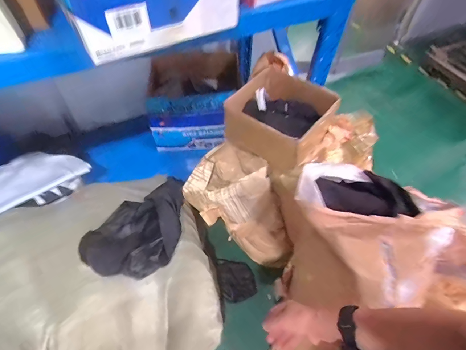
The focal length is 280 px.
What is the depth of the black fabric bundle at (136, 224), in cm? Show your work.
Opposite edges: (80, 258), (183, 197)
Actual size ≈ 38.4 cm
Apparent size = sqrt((183 - 80)^2 + (258 - 197)^2) = 120 px
Depth = focal length * actual size / apparent size = 280 * 38.4 / 120 = 89.6 cm
